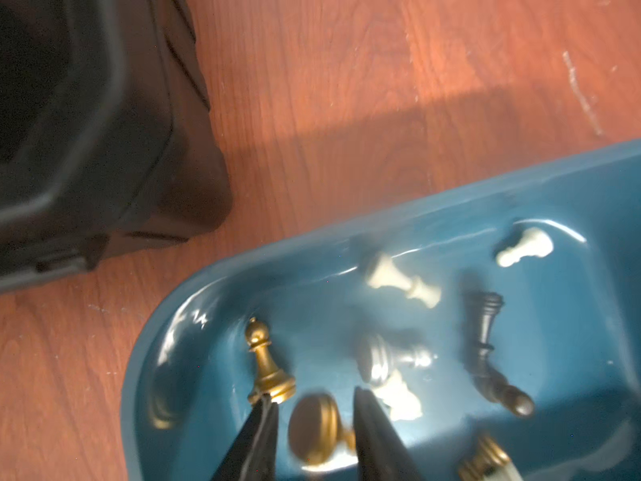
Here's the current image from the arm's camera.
Prompt: In the actual world, the gold pawn at (267, 362) is how far from the point at (582, 400) in m? Roughly is fine.
Response: around 0.18m

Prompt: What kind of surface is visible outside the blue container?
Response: A reddish-brown wooden surface

Prompt: What's the range from the camera to the gold pawn at (267, 362) in m? Roughly is fine.
Response: around 0.14m

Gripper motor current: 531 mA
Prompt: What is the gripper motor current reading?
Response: 531 mA

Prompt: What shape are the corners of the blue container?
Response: The blue container has rounded corners.

Prompt: depth from camera for the point at (493, 116)
Answer in m. Roughly is fine.
Response: around 0.17m

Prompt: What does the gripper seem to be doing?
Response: It seems to be reaching into a blue bin to pick up chess pieces.

